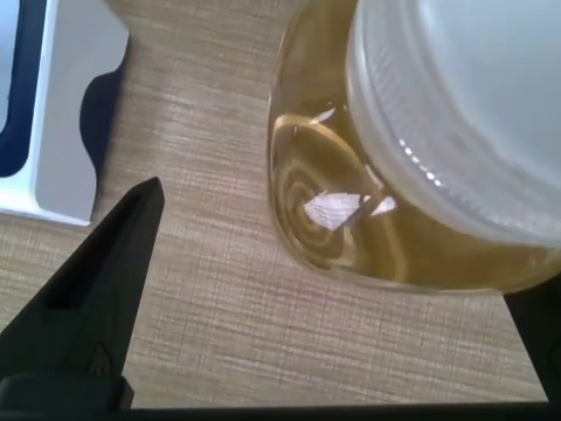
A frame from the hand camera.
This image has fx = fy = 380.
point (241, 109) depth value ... 8 inches.
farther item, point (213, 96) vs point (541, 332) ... Point (213, 96).
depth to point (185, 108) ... 8 inches.
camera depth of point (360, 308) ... 7 inches.
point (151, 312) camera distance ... 7 inches.
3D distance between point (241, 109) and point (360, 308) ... 5 inches.
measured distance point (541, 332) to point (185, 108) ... 7 inches.
